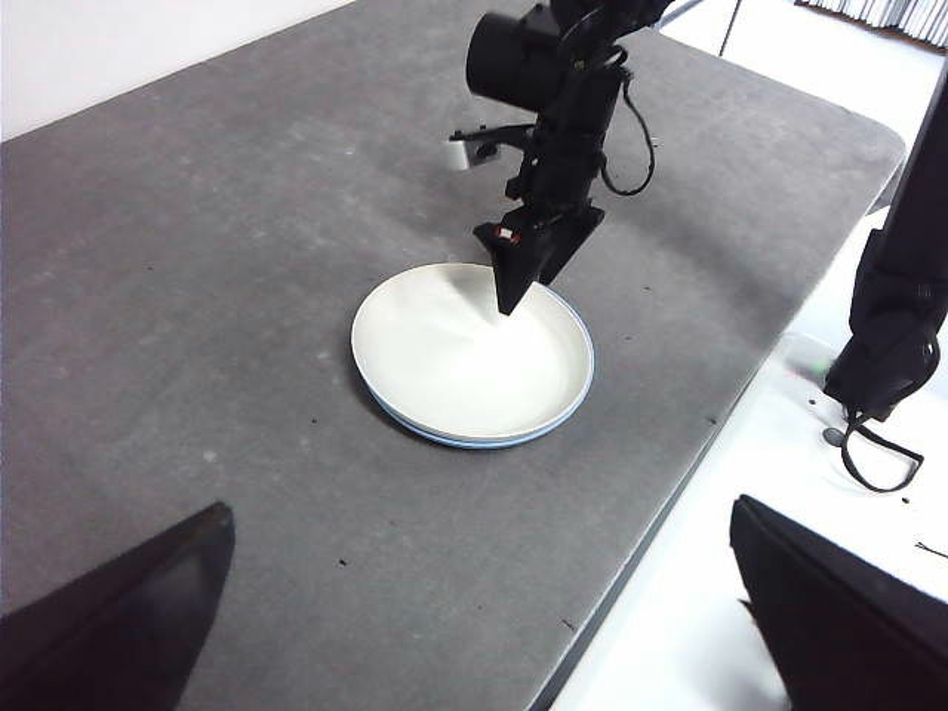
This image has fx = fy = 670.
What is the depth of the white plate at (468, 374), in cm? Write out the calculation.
True size: about 20.1 cm
Opposite edges: (354, 354), (591, 354)
Apparent size = 591 - 354 = 237 px
Depth = focal length * true size / apparent size = 670 * 20.1 / 237 = 56.8 cm
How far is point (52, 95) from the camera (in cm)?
76.3
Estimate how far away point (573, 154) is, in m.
0.502
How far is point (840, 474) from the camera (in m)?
0.542
